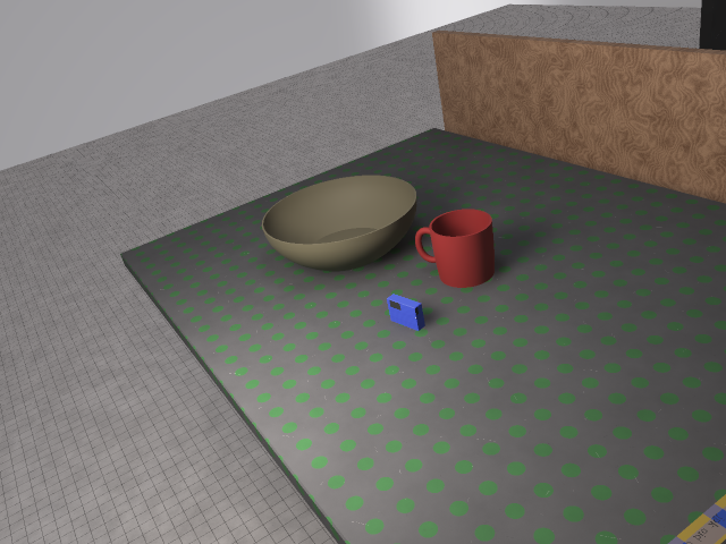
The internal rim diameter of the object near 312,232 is 25.2 cm.
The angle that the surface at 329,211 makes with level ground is 49°.
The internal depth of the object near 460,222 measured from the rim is 8.0 cm.
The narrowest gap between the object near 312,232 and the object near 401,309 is 11.3 cm.
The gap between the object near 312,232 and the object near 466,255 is 3.2 cm.
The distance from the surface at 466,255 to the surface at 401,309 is 12.5 cm.
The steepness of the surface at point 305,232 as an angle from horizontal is 41°.
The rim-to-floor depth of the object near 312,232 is 7.7 cm.
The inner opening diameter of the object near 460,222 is 8.3 cm.
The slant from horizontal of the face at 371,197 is 58°.
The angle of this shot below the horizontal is 29°.
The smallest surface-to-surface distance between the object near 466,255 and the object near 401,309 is 9.3 cm.
